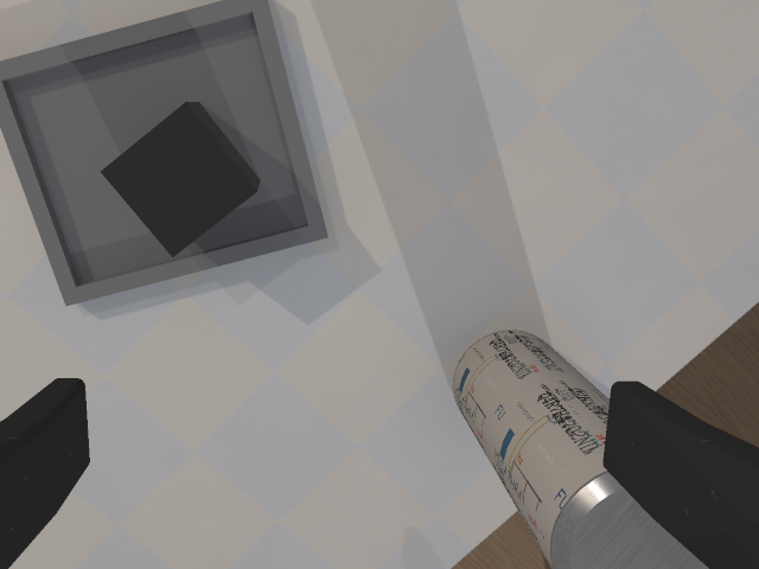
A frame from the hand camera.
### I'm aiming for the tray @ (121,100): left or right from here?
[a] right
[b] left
b

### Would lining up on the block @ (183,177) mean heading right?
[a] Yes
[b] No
b

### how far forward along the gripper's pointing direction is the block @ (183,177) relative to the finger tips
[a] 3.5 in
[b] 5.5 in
b

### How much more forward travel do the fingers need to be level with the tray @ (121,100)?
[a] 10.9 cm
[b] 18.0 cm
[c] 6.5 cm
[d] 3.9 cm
b

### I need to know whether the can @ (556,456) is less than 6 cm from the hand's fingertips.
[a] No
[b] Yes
a

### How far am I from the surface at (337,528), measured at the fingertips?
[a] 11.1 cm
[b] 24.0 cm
b

